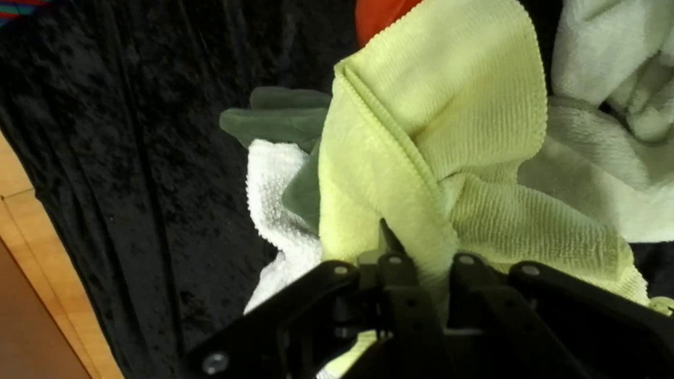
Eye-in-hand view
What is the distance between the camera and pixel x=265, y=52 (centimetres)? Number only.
29.2
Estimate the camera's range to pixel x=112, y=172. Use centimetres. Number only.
37.4
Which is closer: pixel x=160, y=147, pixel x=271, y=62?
pixel x=271, y=62
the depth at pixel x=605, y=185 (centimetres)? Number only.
21.1
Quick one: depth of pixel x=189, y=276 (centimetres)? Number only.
38.8
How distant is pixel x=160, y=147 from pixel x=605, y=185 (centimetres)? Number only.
33.8
